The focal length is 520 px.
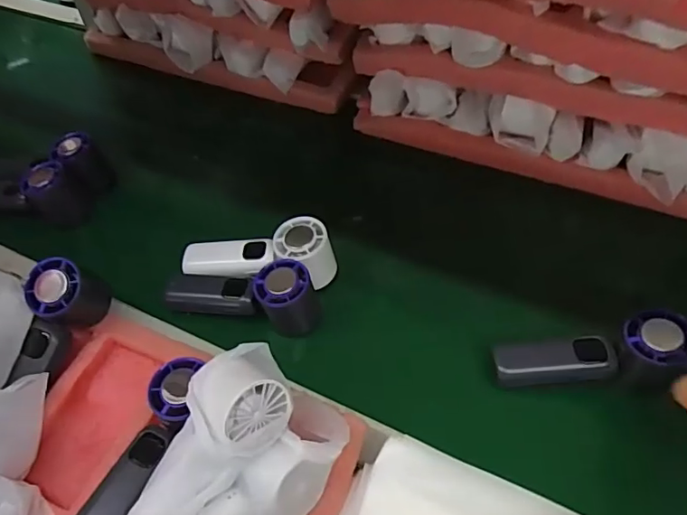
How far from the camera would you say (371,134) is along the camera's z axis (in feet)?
2.209

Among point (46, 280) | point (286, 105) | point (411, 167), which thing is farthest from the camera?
point (286, 105)

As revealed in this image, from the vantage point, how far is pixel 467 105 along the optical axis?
646 millimetres

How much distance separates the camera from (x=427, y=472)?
14.68 inches

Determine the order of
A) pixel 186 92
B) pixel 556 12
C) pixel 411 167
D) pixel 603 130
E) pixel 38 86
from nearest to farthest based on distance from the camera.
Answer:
pixel 556 12 → pixel 603 130 → pixel 411 167 → pixel 186 92 → pixel 38 86

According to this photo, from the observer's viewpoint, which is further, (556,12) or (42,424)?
(556,12)

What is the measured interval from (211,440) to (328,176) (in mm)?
489

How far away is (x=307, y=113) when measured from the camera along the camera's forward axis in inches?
29.10

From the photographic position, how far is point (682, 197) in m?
0.568

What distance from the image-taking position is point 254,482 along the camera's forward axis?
0.349 meters

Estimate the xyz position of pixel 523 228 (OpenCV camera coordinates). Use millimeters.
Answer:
(208, -33, 630)

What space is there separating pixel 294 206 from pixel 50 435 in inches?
18.69

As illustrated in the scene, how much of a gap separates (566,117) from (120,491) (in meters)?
0.562

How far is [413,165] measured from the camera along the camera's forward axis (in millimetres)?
664

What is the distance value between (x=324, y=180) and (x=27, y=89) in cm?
88.0

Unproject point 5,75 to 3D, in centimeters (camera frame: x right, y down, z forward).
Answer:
(-76.4, -41.2, 114.2)

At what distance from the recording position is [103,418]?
0.453m

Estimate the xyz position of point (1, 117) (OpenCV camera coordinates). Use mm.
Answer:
(-517, -213, 759)

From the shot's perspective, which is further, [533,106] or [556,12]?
[533,106]

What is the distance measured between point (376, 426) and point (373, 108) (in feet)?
1.317

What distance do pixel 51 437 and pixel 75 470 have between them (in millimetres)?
39

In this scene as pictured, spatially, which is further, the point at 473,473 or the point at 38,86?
the point at 38,86

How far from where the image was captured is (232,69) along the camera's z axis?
0.716 m
